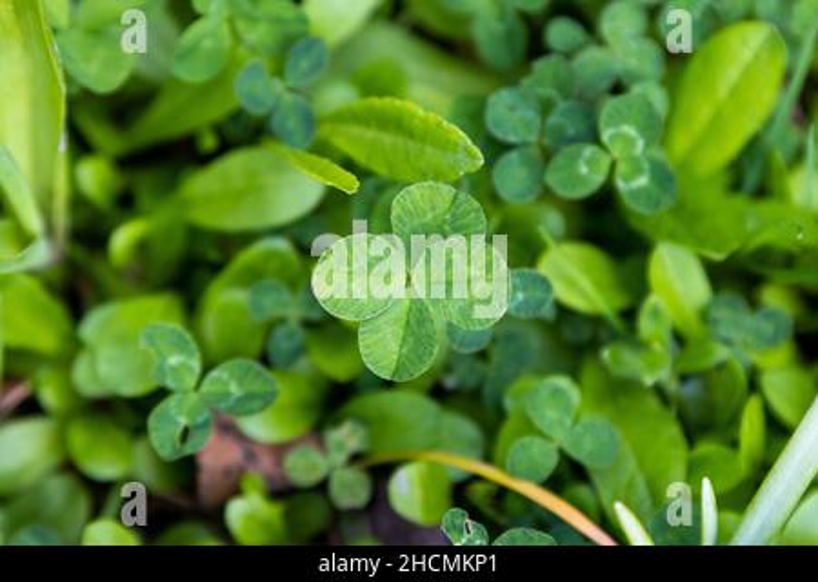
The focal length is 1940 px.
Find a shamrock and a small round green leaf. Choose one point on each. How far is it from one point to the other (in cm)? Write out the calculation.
Shamrock: at (197, 397), depth ≈ 34.7 cm
Small round green leaf: at (435, 211), depth ≈ 31.6 cm
Difference in the image plane ≈ 5.3 cm
Depth difference = 34.7 − 31.6 = 3.1 cm
Distance = √(difference in the image plane² + depth difference²) = √(5.3² + 3.1²) = 6.1 cm
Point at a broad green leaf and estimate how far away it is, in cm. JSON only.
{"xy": [400, 140], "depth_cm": 33.6}
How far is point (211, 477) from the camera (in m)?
0.36
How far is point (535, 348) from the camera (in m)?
0.37
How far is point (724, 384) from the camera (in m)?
0.36
